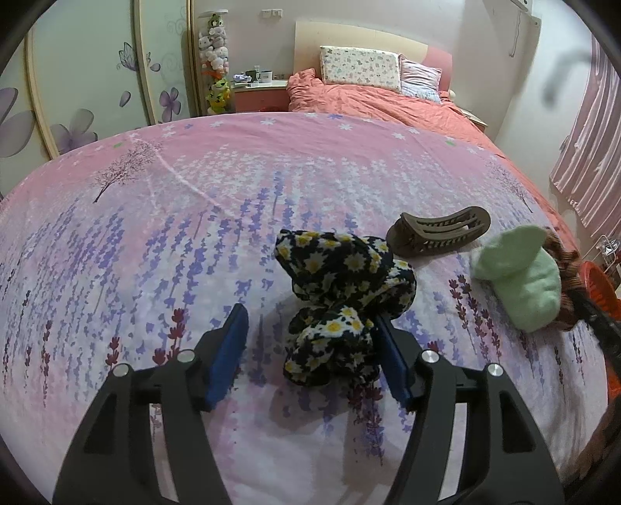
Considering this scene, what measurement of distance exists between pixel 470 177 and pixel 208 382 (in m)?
0.341

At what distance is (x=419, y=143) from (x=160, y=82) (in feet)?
5.459

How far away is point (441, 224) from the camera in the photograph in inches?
6.74

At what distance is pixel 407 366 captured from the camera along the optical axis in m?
0.070

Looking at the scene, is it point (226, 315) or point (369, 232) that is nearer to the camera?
point (226, 315)

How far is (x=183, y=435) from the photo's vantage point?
0.133 feet

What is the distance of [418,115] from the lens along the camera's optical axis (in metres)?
1.238

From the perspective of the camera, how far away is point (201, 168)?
0.213 meters

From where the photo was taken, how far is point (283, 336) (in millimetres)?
119

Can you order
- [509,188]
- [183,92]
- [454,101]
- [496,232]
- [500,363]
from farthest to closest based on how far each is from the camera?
1. [454,101]
2. [183,92]
3. [509,188]
4. [496,232]
5. [500,363]

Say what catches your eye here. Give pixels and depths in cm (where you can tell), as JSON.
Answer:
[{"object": "floral sheet", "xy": [194, 241], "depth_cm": 15.4}, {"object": "brown hair clip", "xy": [438, 232], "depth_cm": 16.3}, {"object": "orange bed", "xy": [368, 101], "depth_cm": 123.3}, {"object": "daisy-print cloth", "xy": [342, 295], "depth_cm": 10.1}, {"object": "pale green cloth", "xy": [524, 283]}]

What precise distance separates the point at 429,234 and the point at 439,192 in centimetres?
9.5

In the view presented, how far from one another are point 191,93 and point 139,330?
2236 millimetres

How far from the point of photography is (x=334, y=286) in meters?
0.101

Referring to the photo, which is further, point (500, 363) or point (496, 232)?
point (496, 232)

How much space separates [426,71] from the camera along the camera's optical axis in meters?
1.471

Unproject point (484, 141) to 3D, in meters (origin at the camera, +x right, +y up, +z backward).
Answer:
(1.200, 0.764, -1.163)

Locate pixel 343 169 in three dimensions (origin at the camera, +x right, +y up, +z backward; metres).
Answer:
(0.033, 0.081, -0.221)
